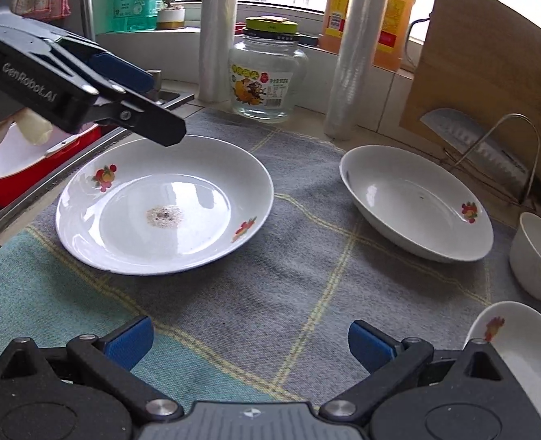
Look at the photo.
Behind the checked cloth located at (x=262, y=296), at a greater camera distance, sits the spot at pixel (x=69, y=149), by 10.7cm.
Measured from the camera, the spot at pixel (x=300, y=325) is 19.2cm away.
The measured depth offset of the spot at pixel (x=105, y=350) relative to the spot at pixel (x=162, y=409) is 3.9cm.
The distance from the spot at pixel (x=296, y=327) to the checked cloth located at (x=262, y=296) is 3.2cm.
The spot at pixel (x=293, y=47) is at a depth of 37.3cm.
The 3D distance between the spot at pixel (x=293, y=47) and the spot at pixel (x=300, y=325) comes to 36.0cm.
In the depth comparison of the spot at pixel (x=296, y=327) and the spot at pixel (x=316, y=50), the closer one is the spot at pixel (x=296, y=327).
